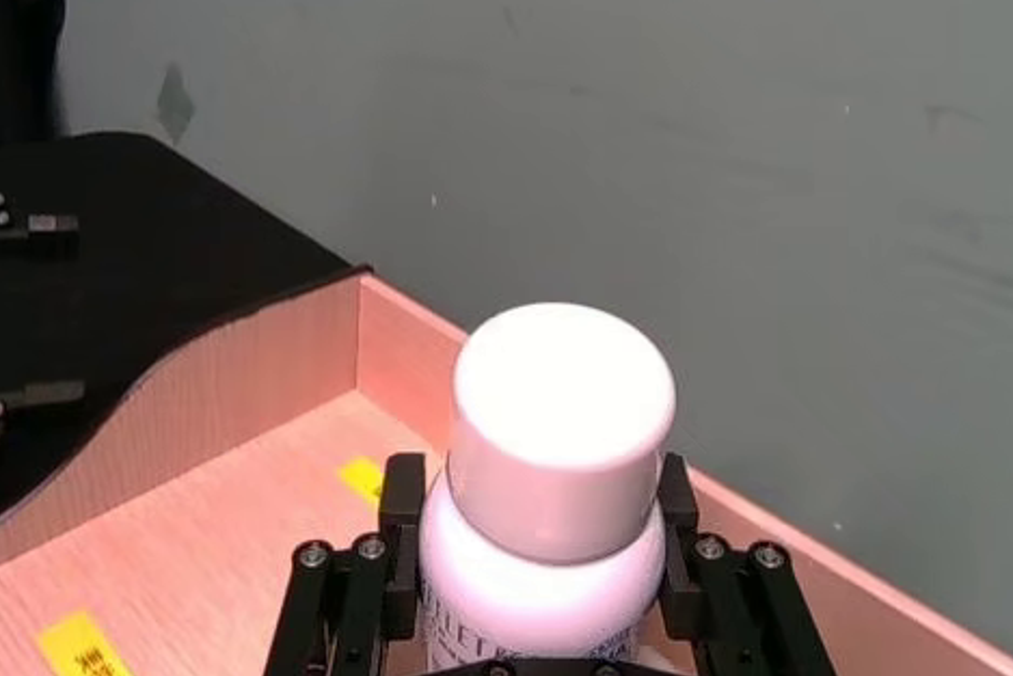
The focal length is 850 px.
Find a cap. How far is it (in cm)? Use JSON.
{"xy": [556, 441], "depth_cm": 11.7}
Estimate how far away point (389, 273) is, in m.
0.604
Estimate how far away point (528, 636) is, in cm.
12.4
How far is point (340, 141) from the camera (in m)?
0.604
